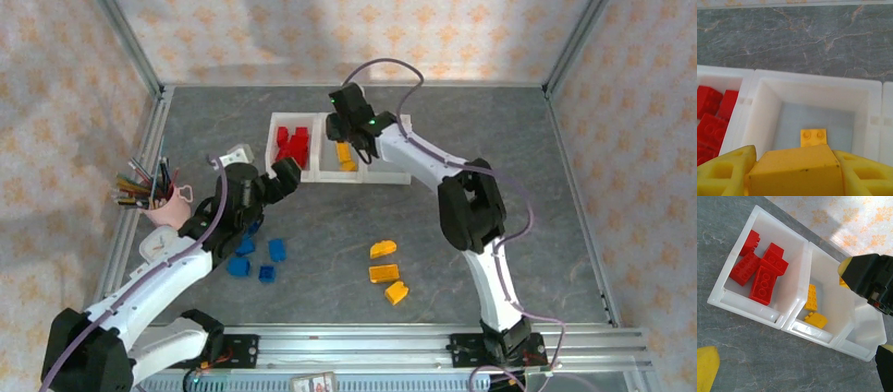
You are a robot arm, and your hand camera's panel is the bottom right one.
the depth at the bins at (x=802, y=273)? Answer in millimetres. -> In camera coordinates, the bins at (x=802, y=273) has a depth of 279 millimeters.
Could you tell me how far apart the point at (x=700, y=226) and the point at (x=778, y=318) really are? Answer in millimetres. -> The estimated distance from the point at (x=778, y=318) to the point at (x=700, y=226) is 220 millimeters.
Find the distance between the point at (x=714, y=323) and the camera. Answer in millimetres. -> The point at (x=714, y=323) appears at a camera distance of 239 millimeters.
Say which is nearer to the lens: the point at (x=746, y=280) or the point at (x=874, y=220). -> Looking at the point at (x=746, y=280) and the point at (x=874, y=220), the camera sits closer to the point at (x=746, y=280).
